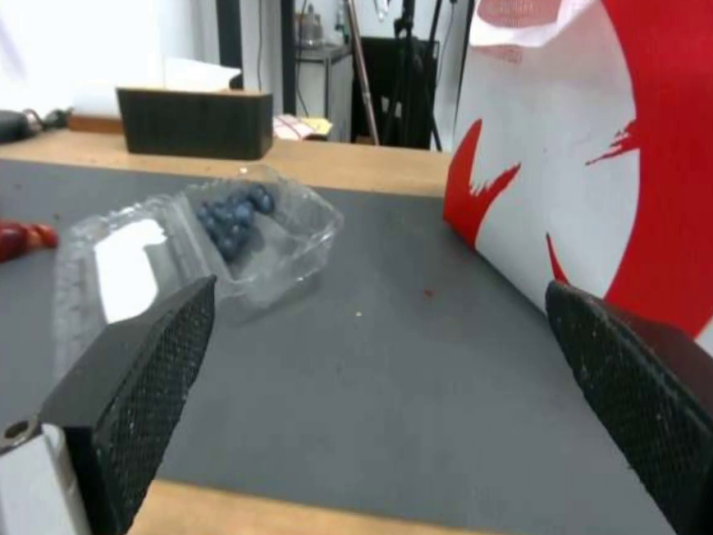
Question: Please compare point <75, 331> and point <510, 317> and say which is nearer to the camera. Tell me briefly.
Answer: Point <75, 331> is nearer.

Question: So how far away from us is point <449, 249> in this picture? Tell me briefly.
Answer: Looks like 42.0cm.

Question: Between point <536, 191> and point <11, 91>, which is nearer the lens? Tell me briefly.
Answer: Should be point <536, 191>.

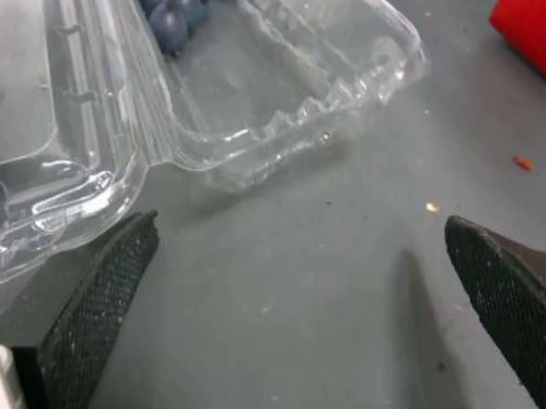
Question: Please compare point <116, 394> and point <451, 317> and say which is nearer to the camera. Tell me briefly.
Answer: Point <116, 394> is nearer.

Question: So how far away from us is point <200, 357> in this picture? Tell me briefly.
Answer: Looks like 9.9cm.

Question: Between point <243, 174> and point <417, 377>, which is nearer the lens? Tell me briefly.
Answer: Should be point <417, 377>.

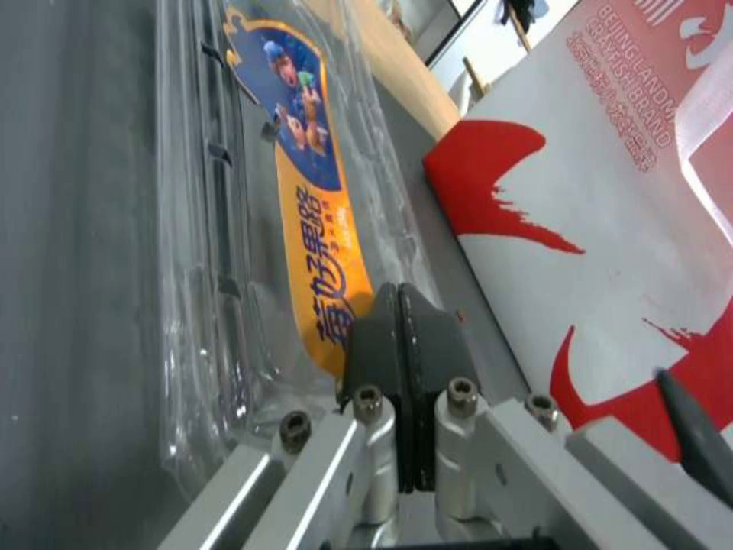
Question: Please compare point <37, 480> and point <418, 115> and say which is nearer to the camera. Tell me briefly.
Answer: Point <37, 480> is nearer.

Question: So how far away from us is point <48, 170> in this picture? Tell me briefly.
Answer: Looks like 10.0cm.

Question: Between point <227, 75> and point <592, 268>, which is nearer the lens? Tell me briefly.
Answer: Should be point <227, 75>.

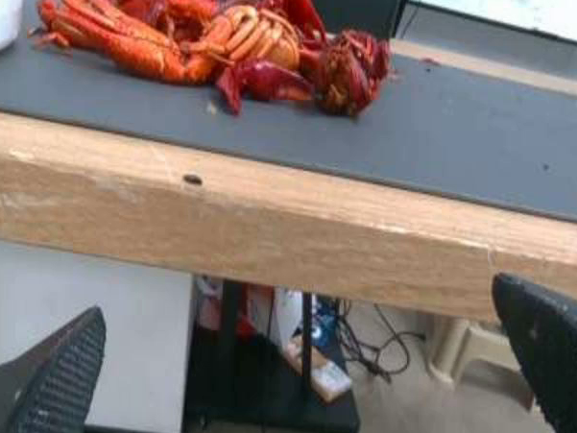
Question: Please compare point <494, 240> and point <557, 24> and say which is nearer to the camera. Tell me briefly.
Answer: Point <494, 240> is nearer.

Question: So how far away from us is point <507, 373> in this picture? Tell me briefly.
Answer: Looks like 158.7cm.

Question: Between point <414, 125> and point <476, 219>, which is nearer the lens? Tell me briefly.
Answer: Should be point <476, 219>.

